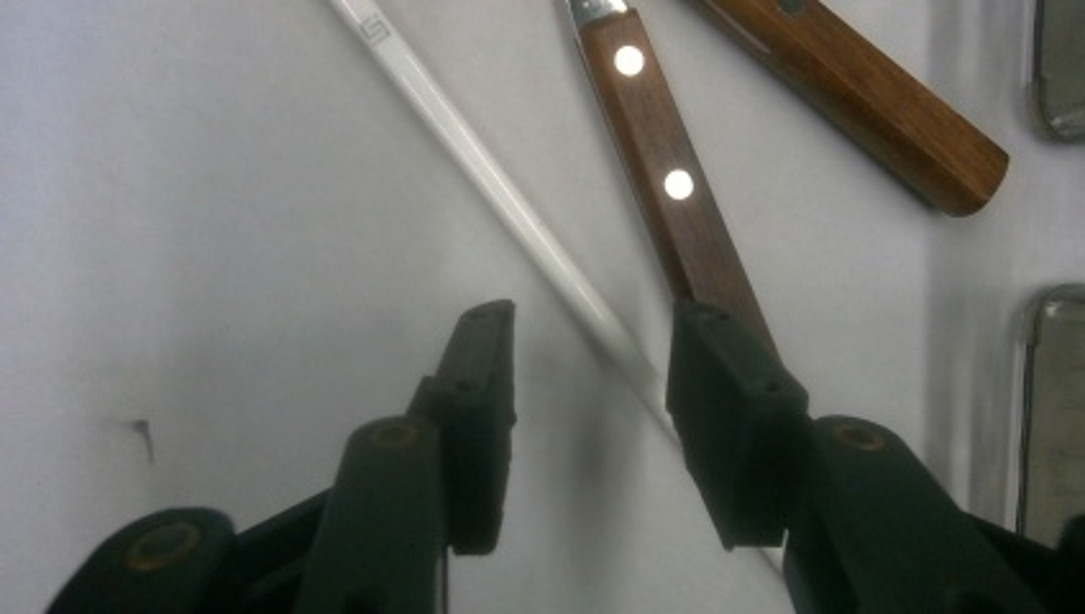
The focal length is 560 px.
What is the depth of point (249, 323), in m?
0.116
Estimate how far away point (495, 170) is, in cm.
11.9
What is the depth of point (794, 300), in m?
0.127
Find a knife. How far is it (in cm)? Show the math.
Position in the image: (687, 228)
Edges: (636, 191), (700, 164)
Span in the image = √((700 - 636)² + (191 - 164)²) = 69 px
Actual span ≈ 1.4 cm
Depth = focal length · actual span / span in the image = 560 · 1.4 / 69 = 11.4 cm
